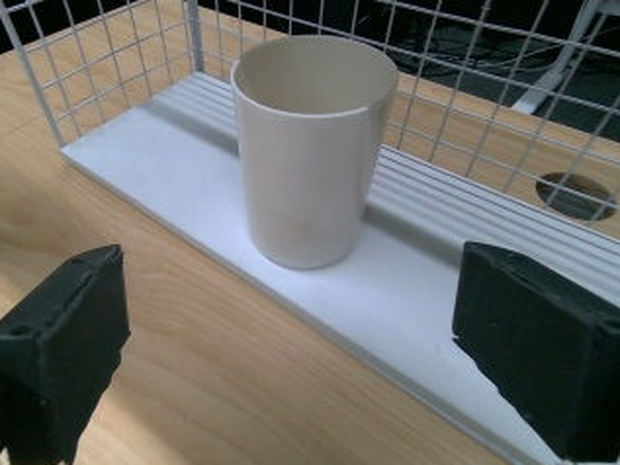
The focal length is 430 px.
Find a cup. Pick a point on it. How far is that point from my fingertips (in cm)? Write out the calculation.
Where the fingertips would meet: at (287, 258), depth ≈ 11.2 cm
Cup: at (313, 83), depth ≈ 22.1 cm
Forward = object depth - fingertip depth = 22.1 - 11.2 = 10.9 cm
Right of the fingertips ≈ 2.3 cm
Down from the fingertips ≈ -8.5 cm
Total distance = √(forward² + right² + down²) = √(10.9² + 2.3² + (-8.5)²) = 14.0 cm
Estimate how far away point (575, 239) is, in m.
0.249
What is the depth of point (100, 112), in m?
0.382
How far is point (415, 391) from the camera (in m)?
0.203
